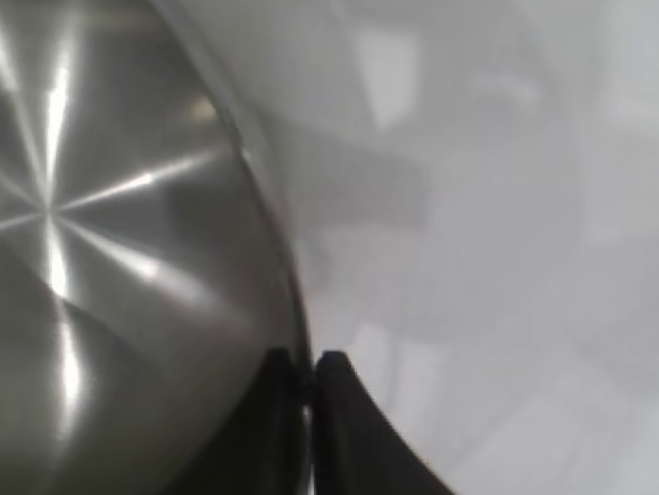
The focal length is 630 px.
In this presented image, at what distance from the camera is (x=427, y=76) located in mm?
184

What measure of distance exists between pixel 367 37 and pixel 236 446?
13.4 centimetres

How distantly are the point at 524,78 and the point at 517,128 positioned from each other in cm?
1.4

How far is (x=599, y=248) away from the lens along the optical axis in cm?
18.8

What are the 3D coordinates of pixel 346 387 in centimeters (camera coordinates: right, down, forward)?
(0.3, 2.3, 10.5)

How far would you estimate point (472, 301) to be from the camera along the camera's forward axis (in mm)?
201

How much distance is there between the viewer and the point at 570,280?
19.3cm

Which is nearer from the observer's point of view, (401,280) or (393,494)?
(393,494)

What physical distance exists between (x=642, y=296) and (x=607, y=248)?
0.058 feet

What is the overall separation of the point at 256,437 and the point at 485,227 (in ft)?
0.406

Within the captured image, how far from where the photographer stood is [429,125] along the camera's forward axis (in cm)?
18.8

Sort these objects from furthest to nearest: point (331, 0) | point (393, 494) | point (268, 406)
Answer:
1. point (331, 0)
2. point (268, 406)
3. point (393, 494)

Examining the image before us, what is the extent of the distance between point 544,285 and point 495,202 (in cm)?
3.0

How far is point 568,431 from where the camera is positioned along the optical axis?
8.21 inches

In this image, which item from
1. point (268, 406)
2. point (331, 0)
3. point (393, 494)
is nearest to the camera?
point (393, 494)

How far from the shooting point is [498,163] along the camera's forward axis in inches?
7.36

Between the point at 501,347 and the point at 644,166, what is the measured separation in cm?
6.8

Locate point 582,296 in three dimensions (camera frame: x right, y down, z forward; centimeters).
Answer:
(7.6, 1.5, 19.3)

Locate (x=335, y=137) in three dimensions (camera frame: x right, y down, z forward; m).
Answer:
(0.002, -0.034, 0.195)

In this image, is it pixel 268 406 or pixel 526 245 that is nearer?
pixel 268 406

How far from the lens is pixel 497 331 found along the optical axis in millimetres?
203

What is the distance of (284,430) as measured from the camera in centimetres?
9.2
